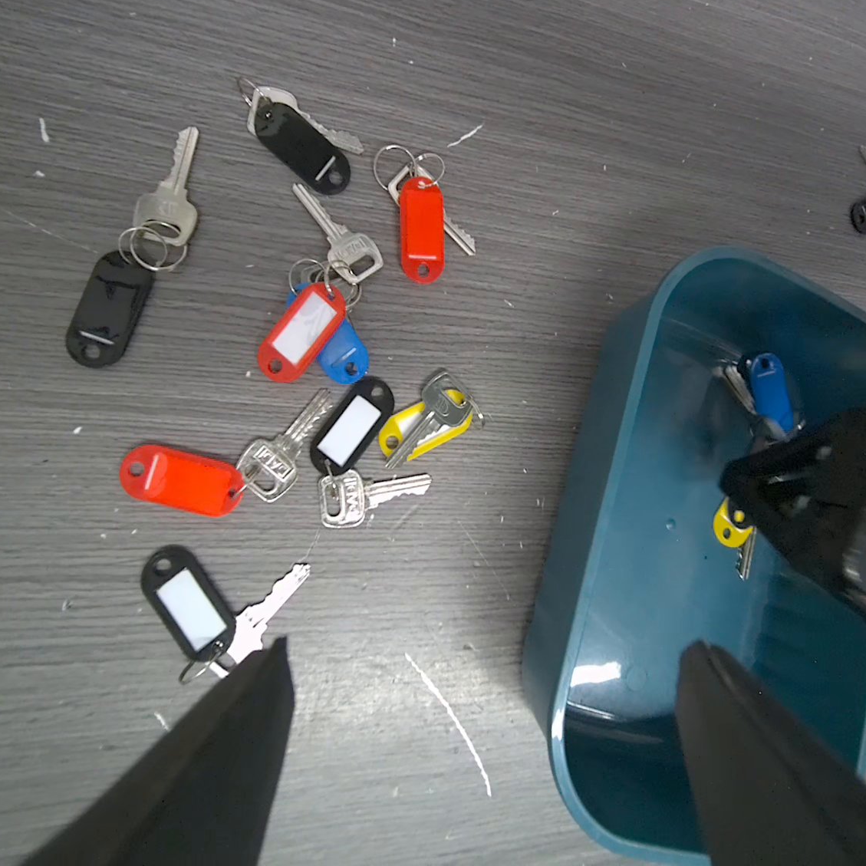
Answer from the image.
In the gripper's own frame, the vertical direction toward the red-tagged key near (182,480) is down.
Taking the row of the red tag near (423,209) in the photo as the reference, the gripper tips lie below it.
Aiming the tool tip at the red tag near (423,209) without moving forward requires 2.4 cm left and 4.8 cm up.
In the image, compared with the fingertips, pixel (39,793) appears lower.
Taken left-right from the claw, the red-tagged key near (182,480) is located 12.4 cm left.
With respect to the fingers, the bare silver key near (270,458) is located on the left.
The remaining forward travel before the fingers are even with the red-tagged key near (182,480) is 11.8 cm.
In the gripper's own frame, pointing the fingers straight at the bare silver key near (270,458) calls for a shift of 9.1 cm left and 4.3 cm down.
